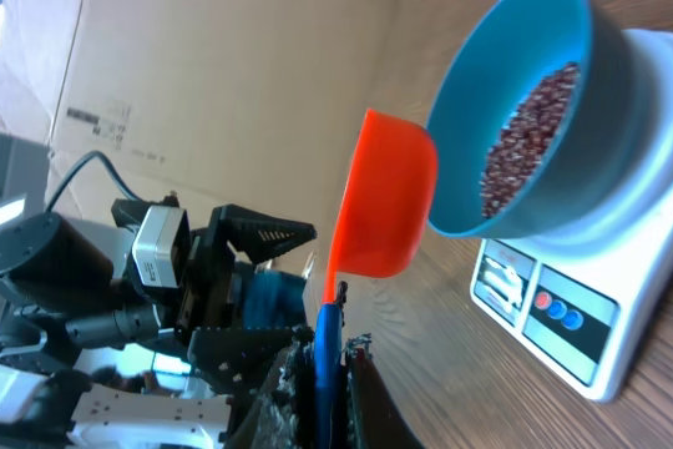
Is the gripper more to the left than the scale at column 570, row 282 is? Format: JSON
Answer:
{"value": true}
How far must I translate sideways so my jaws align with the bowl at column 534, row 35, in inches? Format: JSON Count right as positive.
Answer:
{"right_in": 5.4}
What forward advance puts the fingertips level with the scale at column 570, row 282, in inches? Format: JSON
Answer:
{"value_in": 6.0}
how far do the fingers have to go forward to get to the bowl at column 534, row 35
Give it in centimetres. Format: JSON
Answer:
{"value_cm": 24.2}
